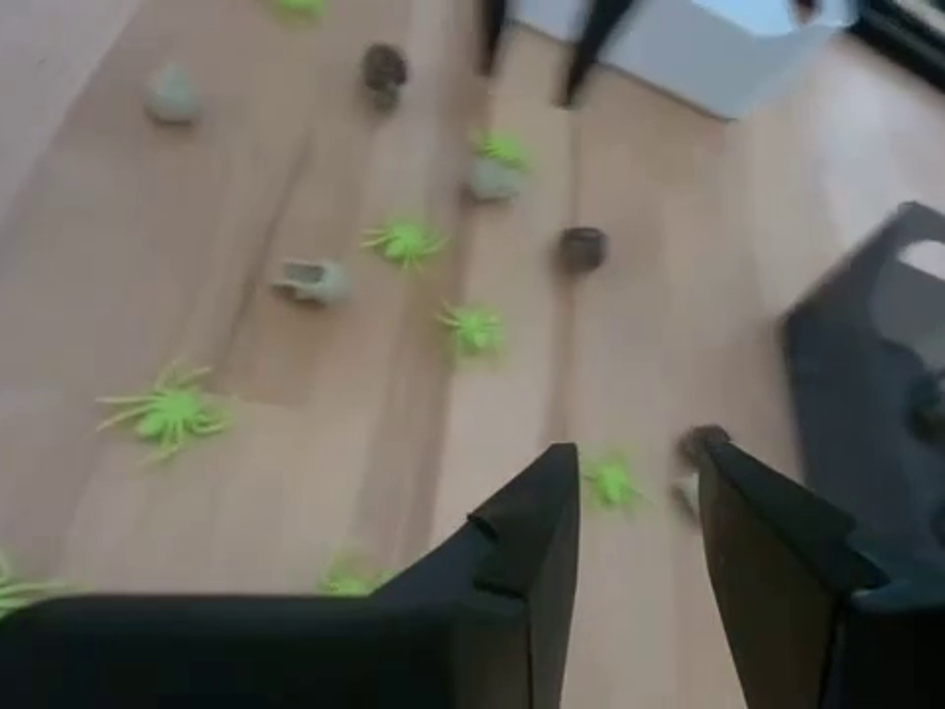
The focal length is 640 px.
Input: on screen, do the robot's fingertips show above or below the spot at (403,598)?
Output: above
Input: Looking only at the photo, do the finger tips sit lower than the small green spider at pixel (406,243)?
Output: yes
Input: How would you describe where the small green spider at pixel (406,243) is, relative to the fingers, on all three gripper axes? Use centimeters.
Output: 7.4 cm left, then 1.0 cm up, then 15.0 cm forward
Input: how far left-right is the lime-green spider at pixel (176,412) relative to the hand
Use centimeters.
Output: 12.5 cm left
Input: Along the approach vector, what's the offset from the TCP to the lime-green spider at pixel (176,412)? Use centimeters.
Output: 7.1 cm
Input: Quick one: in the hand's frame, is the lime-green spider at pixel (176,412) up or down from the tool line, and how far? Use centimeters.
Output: 2.4 cm down
